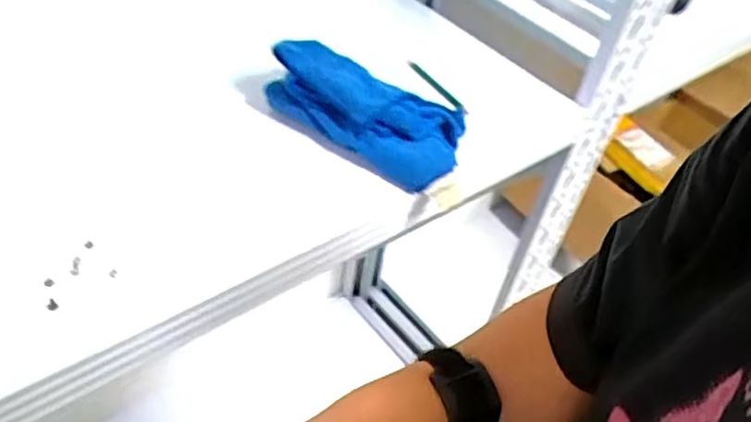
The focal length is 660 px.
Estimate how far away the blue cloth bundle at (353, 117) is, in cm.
69.3
